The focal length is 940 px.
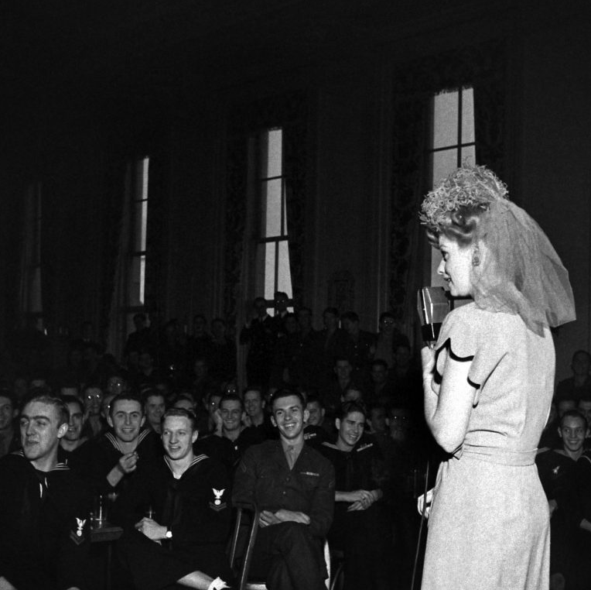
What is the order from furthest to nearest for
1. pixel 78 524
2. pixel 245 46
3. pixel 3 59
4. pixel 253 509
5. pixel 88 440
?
pixel 3 59 > pixel 245 46 > pixel 88 440 > pixel 253 509 > pixel 78 524

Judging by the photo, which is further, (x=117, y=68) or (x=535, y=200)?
(x=117, y=68)

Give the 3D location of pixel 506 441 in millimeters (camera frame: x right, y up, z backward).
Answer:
(447, -311, -2002)

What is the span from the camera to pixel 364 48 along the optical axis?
11.0 metres

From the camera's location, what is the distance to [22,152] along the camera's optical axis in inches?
608

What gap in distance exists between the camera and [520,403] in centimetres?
200

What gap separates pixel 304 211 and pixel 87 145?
4.56 meters

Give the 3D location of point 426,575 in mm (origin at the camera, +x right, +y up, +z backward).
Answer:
(282, -603, -2018)

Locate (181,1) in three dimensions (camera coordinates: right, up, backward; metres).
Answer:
(-1.37, 3.53, -11.44)

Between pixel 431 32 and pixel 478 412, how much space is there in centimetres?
901

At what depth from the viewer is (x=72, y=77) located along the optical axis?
45.3 ft

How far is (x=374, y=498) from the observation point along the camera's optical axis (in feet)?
17.2

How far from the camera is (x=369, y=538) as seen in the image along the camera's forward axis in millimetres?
5077

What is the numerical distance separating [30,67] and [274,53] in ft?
14.2

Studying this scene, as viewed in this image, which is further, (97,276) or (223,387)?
(97,276)

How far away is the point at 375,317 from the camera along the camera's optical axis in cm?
1061

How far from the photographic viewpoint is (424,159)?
34.4 feet

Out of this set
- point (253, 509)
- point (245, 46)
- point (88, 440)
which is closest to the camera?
point (253, 509)

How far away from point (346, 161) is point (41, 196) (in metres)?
6.17

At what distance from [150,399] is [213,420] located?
2.28 ft

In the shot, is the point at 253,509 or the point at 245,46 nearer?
the point at 253,509

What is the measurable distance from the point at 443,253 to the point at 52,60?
41.2 ft

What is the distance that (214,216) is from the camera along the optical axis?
1246 centimetres
